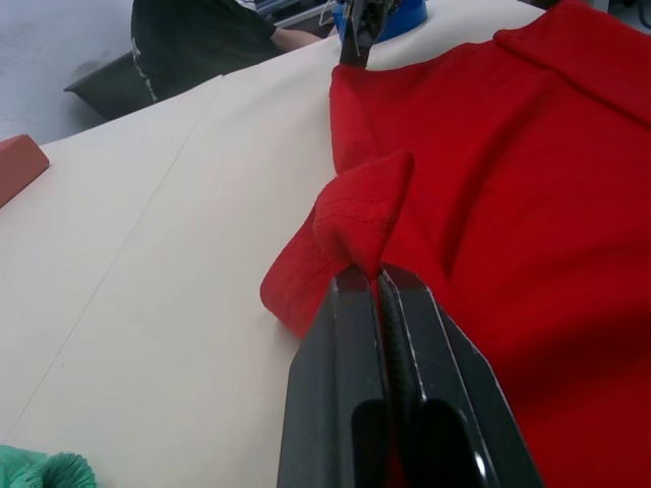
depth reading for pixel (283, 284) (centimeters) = 14.7
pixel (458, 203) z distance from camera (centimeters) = 19.2
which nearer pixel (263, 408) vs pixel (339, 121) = pixel (263, 408)
